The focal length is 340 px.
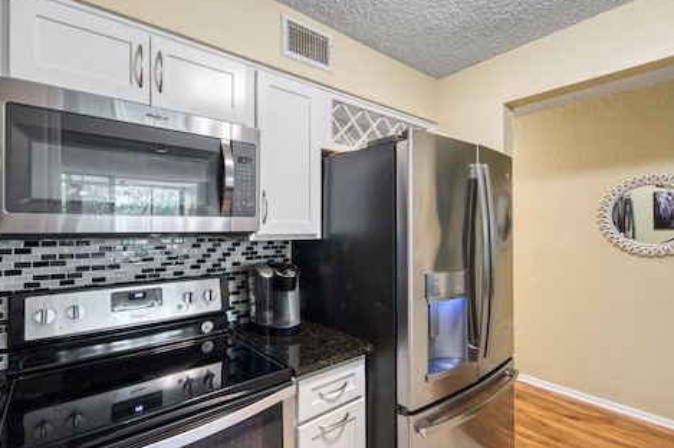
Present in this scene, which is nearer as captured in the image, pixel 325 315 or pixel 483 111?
pixel 325 315

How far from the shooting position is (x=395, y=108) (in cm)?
221

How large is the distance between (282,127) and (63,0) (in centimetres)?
88

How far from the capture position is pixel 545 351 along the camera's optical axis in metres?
3.20

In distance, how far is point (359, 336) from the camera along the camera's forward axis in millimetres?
1580

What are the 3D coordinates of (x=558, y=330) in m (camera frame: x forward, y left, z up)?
(3.12, -1.97, -0.96)

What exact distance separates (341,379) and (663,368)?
270 cm

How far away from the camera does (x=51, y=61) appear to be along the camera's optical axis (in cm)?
107

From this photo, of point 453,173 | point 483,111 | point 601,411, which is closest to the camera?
point 453,173

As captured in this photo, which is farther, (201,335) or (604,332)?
(604,332)

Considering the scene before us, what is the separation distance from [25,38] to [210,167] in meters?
0.66

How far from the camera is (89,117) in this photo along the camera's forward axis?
105cm

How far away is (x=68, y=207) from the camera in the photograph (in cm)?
101

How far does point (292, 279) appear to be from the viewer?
1631mm

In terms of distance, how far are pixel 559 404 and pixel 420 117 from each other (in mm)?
2660

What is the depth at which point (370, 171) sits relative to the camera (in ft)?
5.07

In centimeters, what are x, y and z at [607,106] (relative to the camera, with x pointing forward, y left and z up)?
(289, -220, 96)

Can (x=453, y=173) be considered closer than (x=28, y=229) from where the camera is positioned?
No

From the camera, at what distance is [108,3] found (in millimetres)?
1179

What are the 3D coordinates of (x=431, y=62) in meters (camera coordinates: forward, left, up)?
(2.26, -0.61, 1.05)

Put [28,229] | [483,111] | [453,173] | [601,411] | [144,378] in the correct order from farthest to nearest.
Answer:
[601,411], [483,111], [453,173], [144,378], [28,229]

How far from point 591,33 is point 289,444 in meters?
2.37

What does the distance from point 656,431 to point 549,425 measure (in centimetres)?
72
